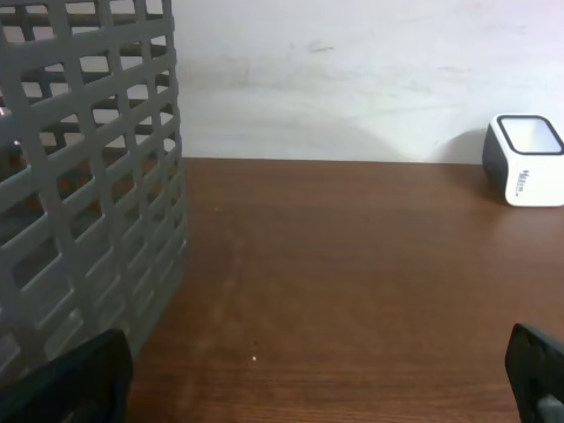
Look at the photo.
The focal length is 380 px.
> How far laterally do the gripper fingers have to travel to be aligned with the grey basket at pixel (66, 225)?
left: 4.8 inches
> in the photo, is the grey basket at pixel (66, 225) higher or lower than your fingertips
higher
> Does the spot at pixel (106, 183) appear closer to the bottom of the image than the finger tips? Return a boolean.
false
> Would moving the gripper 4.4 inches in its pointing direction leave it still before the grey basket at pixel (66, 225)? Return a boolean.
false
